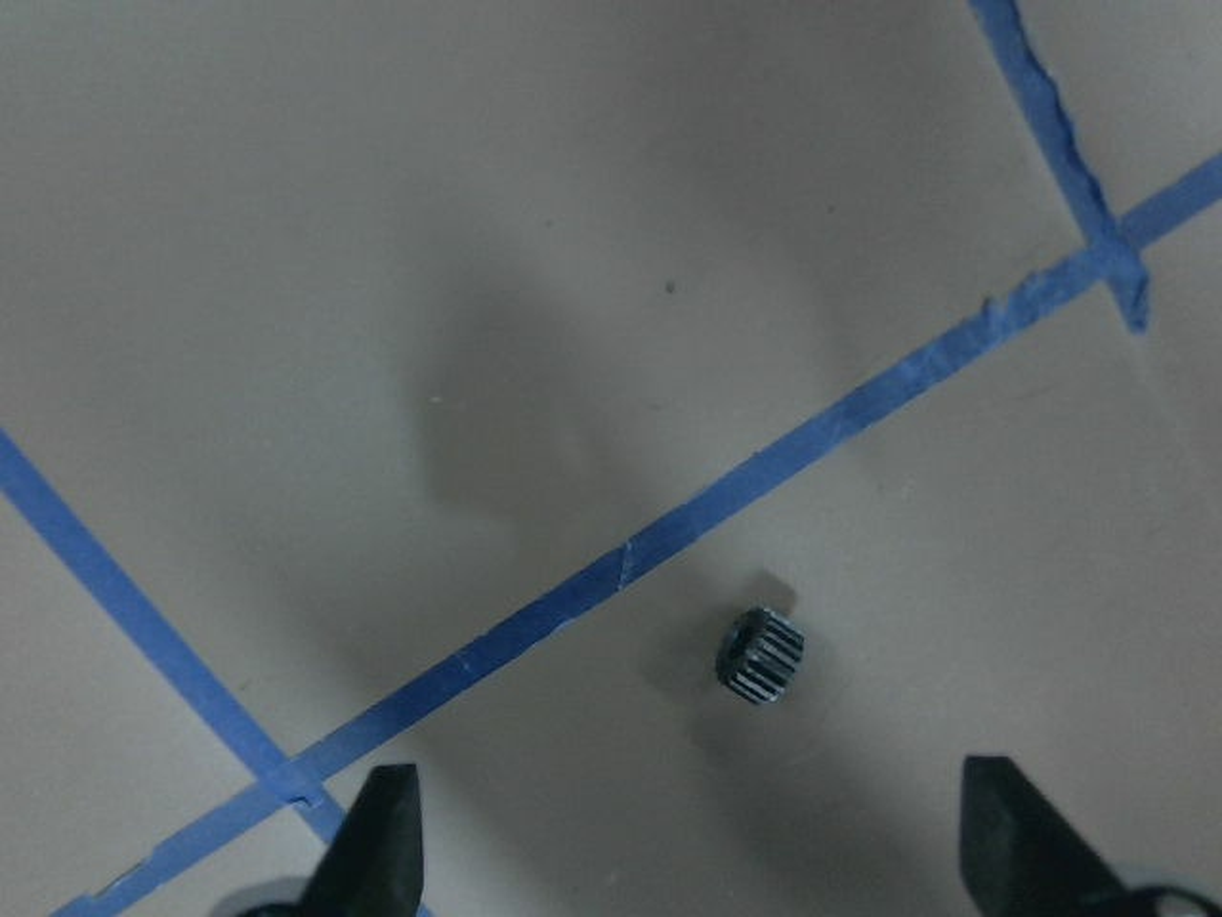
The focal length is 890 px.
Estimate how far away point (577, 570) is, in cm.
22.1
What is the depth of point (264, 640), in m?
0.220
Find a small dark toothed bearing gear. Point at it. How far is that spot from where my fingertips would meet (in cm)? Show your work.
Where the fingertips would meet: at (684, 779), depth ≈ 16.0 cm
Small dark toothed bearing gear: at (760, 648), depth ≈ 21.7 cm
Forward = object depth - fingertip depth = 21.7 - 16.0 = 5.7 cm
Right of the fingertips ≈ 2.3 cm
Down from the fingertips ≈ -1.2 cm
Straight-line distance = sqrt(forward^2 + right^2 + down^2) = sqrt(5.7^2 + 2.3^2 + (-1.2)^2) = 6.3 cm
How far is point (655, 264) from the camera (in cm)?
20.5
